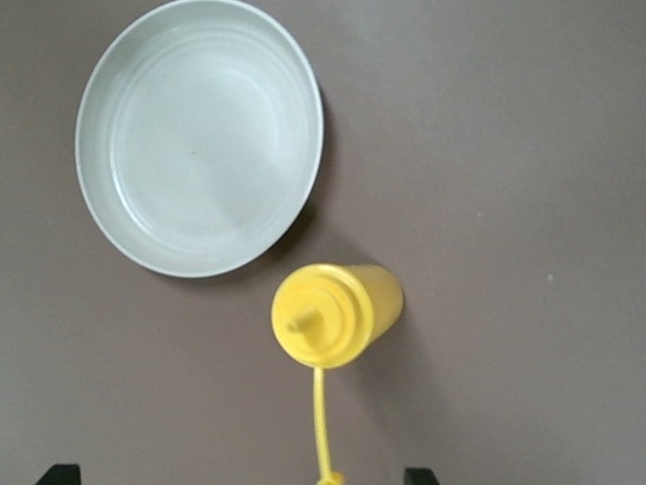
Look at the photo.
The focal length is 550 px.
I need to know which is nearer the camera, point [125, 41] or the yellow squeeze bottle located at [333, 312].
the yellow squeeze bottle located at [333, 312]

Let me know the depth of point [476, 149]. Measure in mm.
about 368 millimeters

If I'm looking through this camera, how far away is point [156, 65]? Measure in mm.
about 416 millimeters

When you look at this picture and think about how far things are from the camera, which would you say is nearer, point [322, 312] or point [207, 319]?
point [322, 312]

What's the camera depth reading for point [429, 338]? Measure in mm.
about 372 millimeters

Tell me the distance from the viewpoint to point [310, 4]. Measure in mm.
about 399 millimeters

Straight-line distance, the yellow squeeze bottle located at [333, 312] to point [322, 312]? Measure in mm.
about 5 millimeters

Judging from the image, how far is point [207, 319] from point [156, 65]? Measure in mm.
about 197 millimeters

